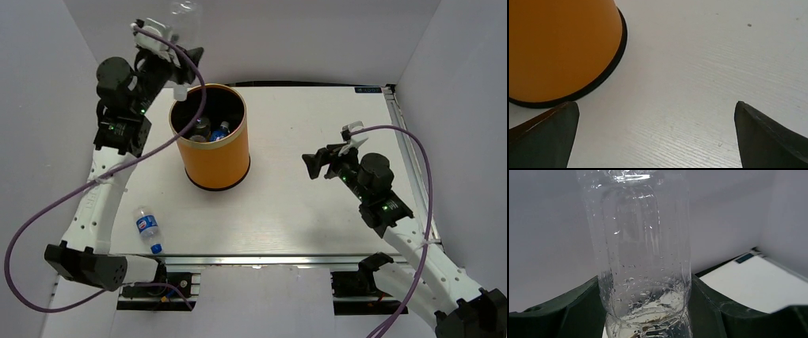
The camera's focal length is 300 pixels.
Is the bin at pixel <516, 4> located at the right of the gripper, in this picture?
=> no
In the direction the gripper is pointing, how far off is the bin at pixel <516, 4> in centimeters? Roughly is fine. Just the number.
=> 15
